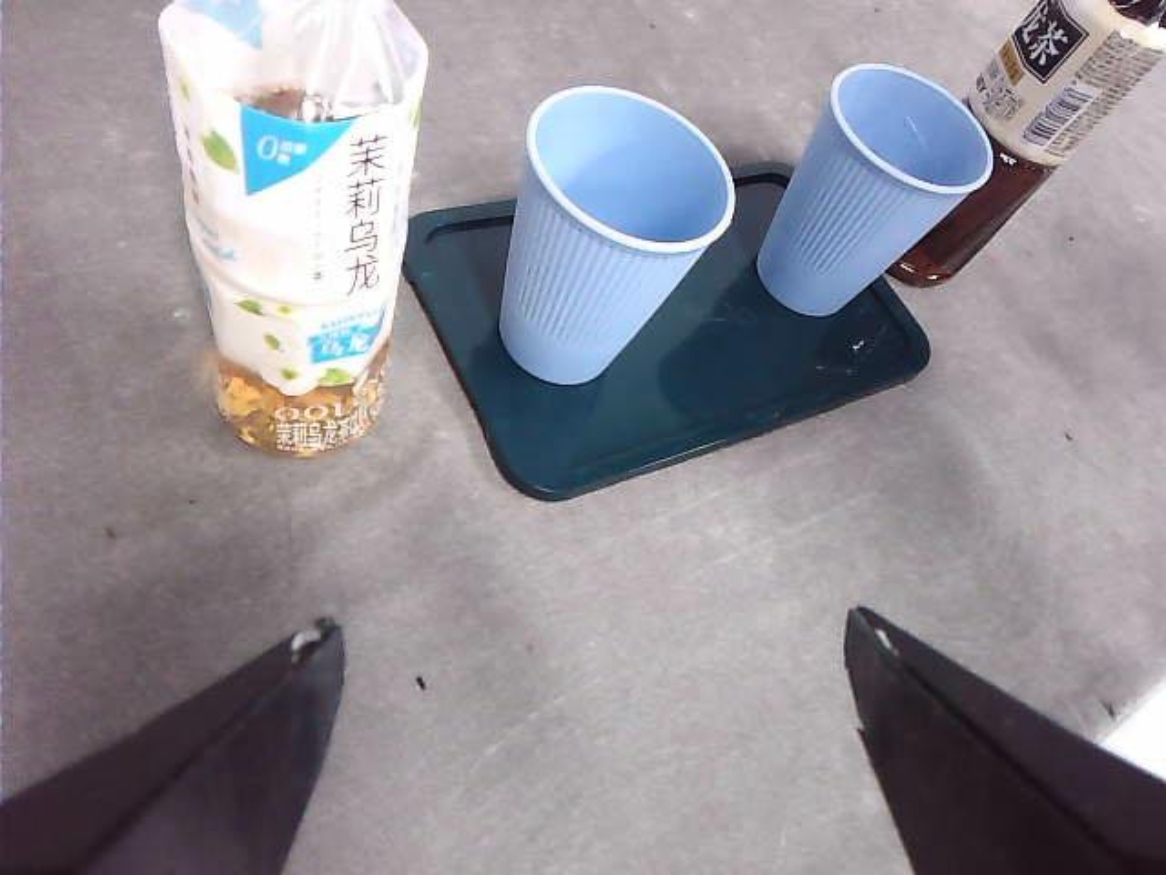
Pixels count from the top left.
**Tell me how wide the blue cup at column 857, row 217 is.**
roughly 2.8 in

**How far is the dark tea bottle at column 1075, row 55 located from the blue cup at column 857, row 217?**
roughly 4.6 in

